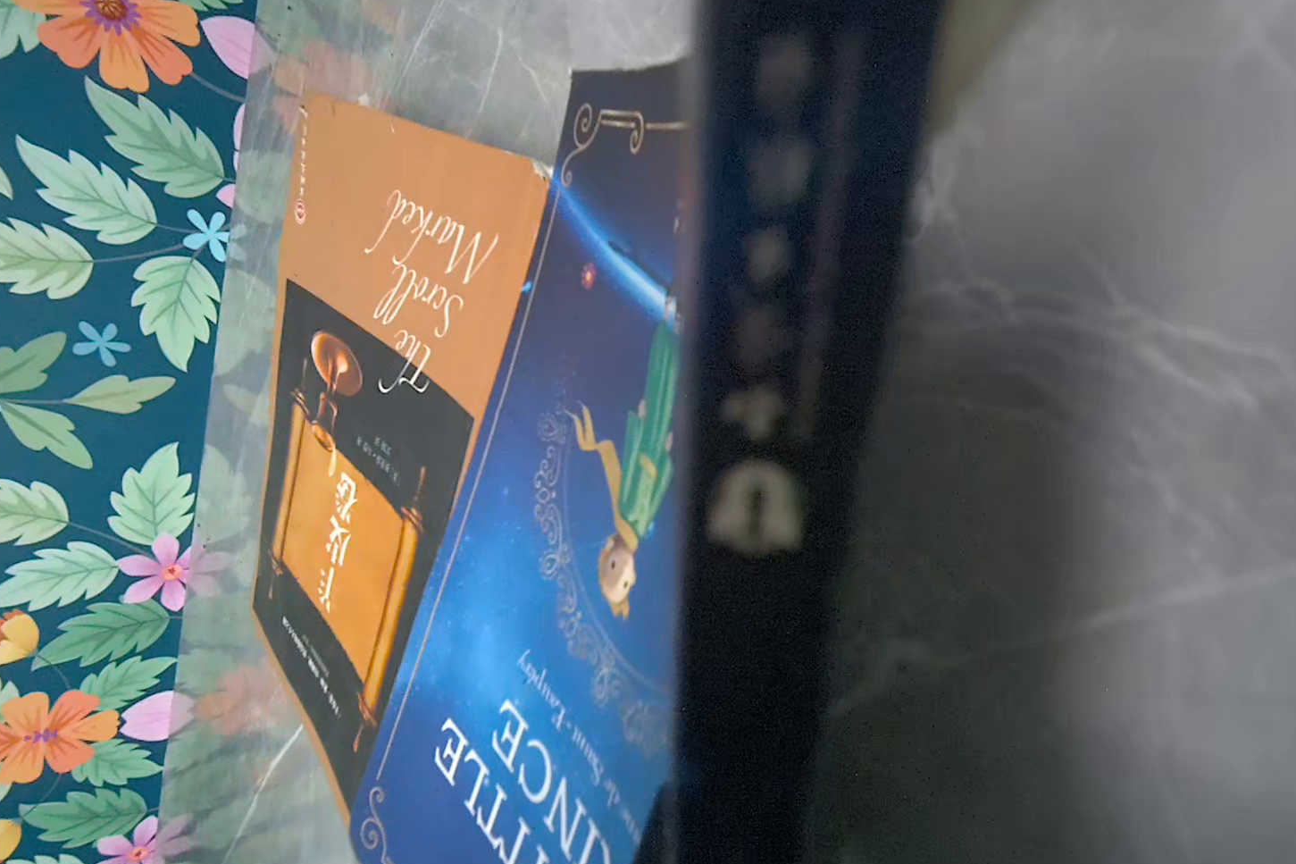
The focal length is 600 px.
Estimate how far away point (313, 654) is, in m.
0.229
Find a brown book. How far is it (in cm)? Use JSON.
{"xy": [413, 210], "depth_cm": 19.1}
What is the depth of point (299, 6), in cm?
35.1
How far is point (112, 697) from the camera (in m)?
0.476
